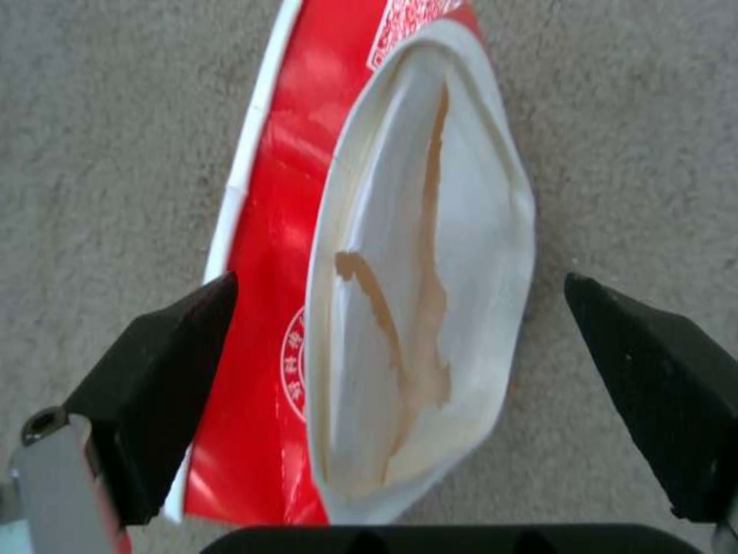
Depth of the spot at pixel (62, 349) from the viewer?
(A) 16.1 centimeters
(B) 32.0 centimeters
(C) 63.9 centimeters
(A) 16.1 centimeters
Give me the depth of the spot at pixel (69, 31).
(A) 17.8 centimeters
(B) 35.2 centimeters
(A) 17.8 centimeters
Checking: how far is the spot at pixel (25, 98) from the spot at pixel (62, 349)?
(A) 42.6 centimeters
(B) 9.3 centimeters
(C) 19.9 centimeters
(B) 9.3 centimeters
Distance of the spot at pixel (106, 36) relative to the spot at pixel (69, 31)? (Unit: cm)
2.0 centimeters
How far into the scene is the spot at pixel (106, 36), counting from the camera?
(A) 17.5 centimeters
(B) 8.8 centimeters
(C) 35.0 centimeters
(A) 17.5 centimeters
I need to know: is the spot at pixel (25, 98) over 12 centimeters from the camera?
(A) No
(B) Yes
(B) Yes
